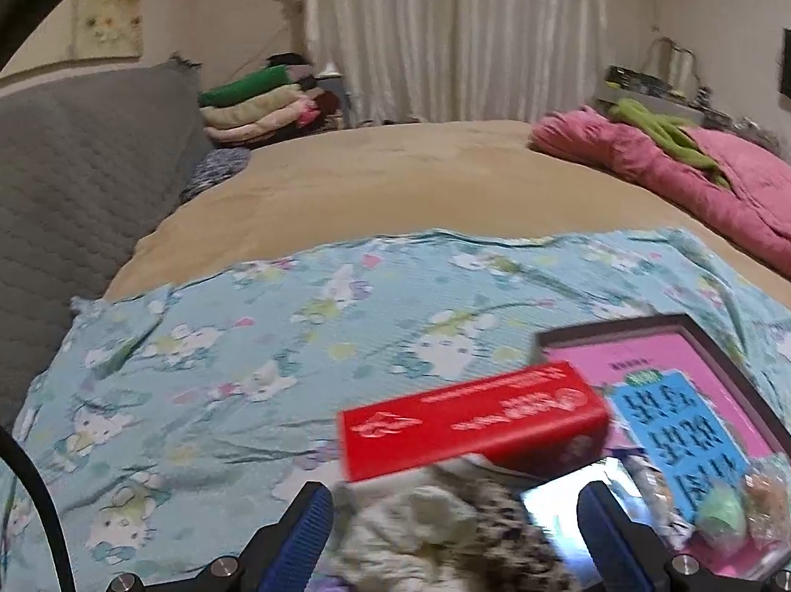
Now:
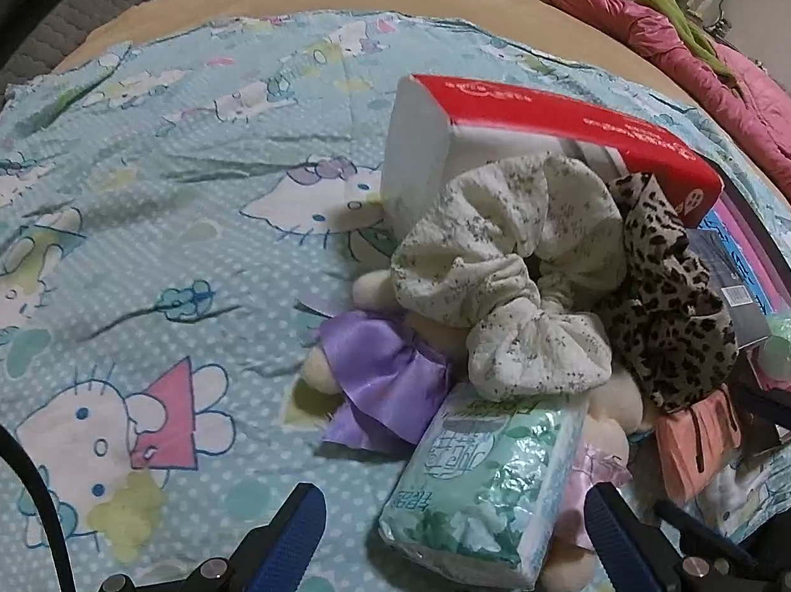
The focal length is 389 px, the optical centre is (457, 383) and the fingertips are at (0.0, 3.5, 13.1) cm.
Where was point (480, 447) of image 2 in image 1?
out of view
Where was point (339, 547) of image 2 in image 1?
out of view
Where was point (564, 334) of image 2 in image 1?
out of view
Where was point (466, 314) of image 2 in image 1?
[380, 588]
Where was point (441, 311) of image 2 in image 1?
[367, 587]
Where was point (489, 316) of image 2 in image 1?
[390, 590]
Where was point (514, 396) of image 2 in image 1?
out of view
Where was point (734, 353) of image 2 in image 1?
out of view
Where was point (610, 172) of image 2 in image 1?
[476, 472]
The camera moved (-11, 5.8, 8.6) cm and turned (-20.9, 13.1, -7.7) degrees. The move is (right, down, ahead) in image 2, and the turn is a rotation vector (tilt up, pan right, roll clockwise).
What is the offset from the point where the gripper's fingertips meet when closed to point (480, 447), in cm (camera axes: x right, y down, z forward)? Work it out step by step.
Same point in image 1: out of view, so can't triangulate
Estimated depth ≈ 11.6 cm
Right of the camera = (x - centre x) × depth / focal length = (480 - 457) × 11.6 / 389 = 0.7 cm
Down from the camera = (y - centre y) × depth / focal length = (447 - 383) × 11.6 / 389 = 1.9 cm
Offset = (right, down, depth) - fingertips = (0.7, 1.9, 11.6) - (0.0, 3.5, 13.1) = (0.7, -1.6, -1.5) cm
Is that point where the fingertips would close? no
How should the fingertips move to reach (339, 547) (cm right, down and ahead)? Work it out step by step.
Same point in image 1: out of view, so can't triangulate
Estimated depth ≈ 12.3 cm
Right of the camera ≈ -4.1 cm
Down from the camera ≈ 5.7 cm
Offset = (right, down, depth) - fingertips = (-4.1, 5.7, 12.3) - (0.0, 3.5, 13.1) = (-4.1, 2.2, -0.8) cm
Is that point where the fingertips would close? no
